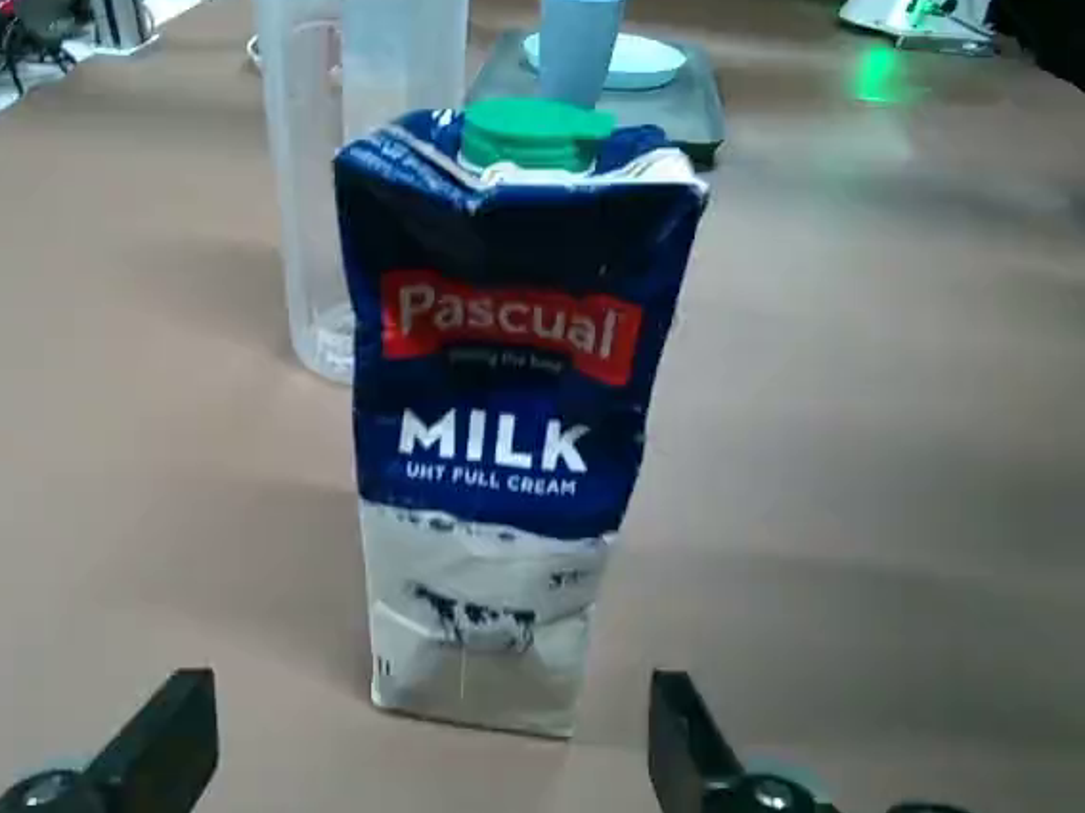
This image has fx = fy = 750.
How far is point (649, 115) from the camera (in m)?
0.736
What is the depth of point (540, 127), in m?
0.164
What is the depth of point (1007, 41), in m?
1.116
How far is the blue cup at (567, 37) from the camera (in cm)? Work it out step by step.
Physical size ≈ 6.9 cm
Edges: (540, 32), (613, 48)
Size in pixels = sqrt((613 - 540)^2 + (48 - 32)^2) = 75 px
Distance from the camera = focal length * physical size / size in pixels = 750 * 6.9 / 75 = 69.0 cm
